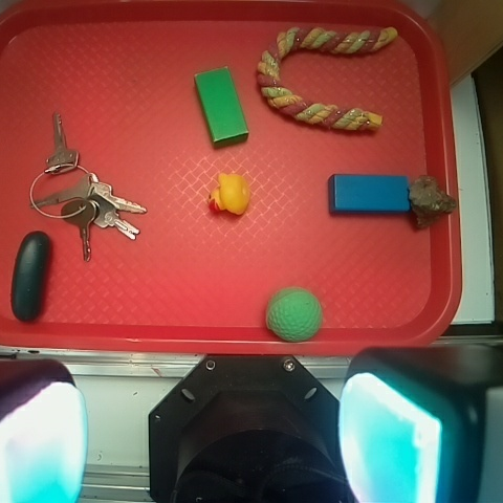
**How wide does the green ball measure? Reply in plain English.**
Side to side, the width of the green ball is about 4.2cm.

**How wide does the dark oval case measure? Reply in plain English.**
Side to side, the width of the dark oval case is about 2.4cm.

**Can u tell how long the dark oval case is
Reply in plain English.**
At its longest, the dark oval case measures roughly 7.3cm.

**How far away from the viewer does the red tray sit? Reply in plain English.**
From the viewpoint of this photo, the red tray is 29.0cm away.

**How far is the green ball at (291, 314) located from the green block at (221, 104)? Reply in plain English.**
The vector from the green ball to the green block at (221, 104) has a length of 18.0cm.

